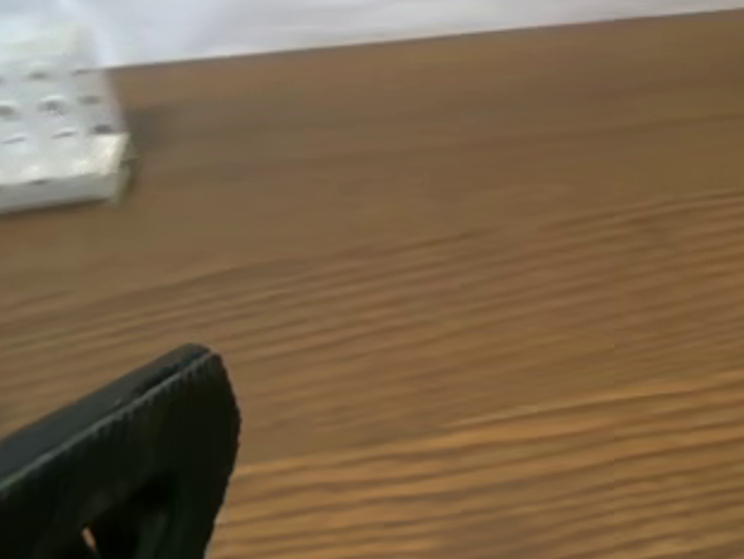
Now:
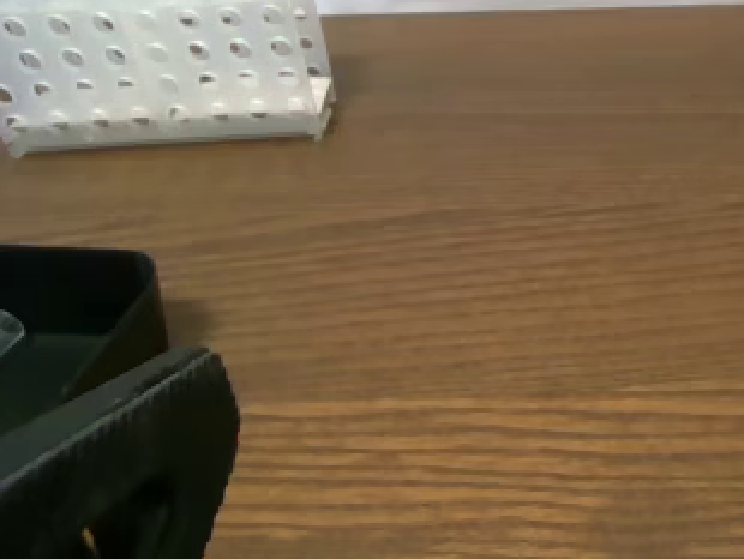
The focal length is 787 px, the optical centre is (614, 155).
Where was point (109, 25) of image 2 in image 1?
out of view
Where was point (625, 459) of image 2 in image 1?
[455, 495]
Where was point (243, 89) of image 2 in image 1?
[15, 156]
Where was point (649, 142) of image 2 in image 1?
[472, 171]
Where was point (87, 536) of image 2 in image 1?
on the gripper
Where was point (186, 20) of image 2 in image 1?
out of view
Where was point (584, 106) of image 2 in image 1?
[404, 140]
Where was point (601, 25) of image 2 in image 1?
[420, 56]
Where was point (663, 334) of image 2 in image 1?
[491, 363]
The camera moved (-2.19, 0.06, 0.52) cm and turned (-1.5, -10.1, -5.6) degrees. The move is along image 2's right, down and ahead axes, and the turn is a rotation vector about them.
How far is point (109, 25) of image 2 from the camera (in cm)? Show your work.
Same point in image 1: out of view, so can't triangulate
Estimated depth ≈ 41.7 cm
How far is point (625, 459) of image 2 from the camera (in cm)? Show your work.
Same point in image 1: (455, 495)
Lens distortion: small
Corrected for the turn = (455, 495) rotated by (1.5, 10.1, 5.6) degrees = (566, 454)
Parallax in x = 566 − 625 = -59 px
Pixels from centre = 566 − 614 = -48 px
Depth = (focal length × move right − pixels from centre × move ahead) ÷ parallax = (787 × (-2.19) − (-48) × 0.52) ÷ (-59) = (-1723.53 − (-24.96)) ÷ (-59) = -1698.57 ÷ (-59) = 28.8 cm
